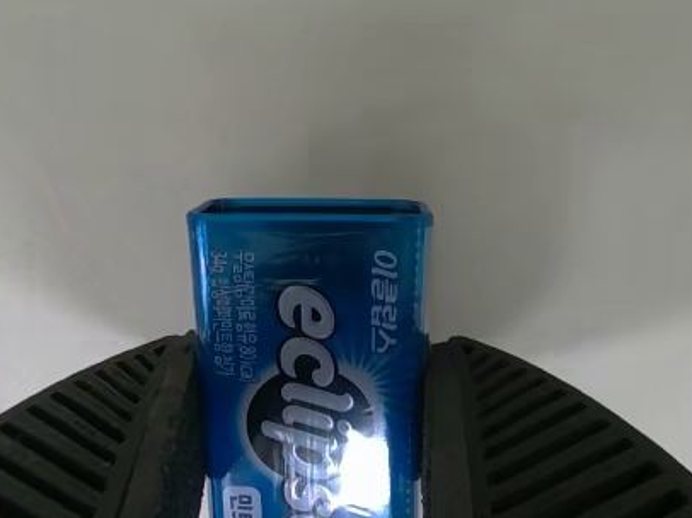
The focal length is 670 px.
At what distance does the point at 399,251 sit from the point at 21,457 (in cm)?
5.9

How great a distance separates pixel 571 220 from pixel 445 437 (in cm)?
6.9

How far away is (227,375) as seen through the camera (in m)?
0.107

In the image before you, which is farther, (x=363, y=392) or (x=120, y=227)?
(x=120, y=227)

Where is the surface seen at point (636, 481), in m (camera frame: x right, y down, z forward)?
(0.036, 0.027, 0.079)

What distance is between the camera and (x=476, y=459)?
8.4cm

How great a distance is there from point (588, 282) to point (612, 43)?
0.158 ft

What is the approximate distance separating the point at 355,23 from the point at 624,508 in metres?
0.101

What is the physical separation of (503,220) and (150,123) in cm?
7.5

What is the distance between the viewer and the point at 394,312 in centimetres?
10.5

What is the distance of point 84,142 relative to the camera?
14.0 cm

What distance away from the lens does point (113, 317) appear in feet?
0.483

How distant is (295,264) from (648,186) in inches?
3.16

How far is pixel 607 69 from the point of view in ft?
0.441

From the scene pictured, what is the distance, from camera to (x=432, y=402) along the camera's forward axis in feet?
0.325

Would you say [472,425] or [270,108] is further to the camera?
[270,108]

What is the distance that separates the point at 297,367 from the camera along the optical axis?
0.106 metres

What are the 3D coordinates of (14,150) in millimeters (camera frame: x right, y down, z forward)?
(-68, -22, 141)

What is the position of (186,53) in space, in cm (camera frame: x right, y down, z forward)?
(-3.1, -4.0, 13.6)

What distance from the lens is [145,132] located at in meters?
0.140

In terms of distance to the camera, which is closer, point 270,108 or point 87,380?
point 87,380
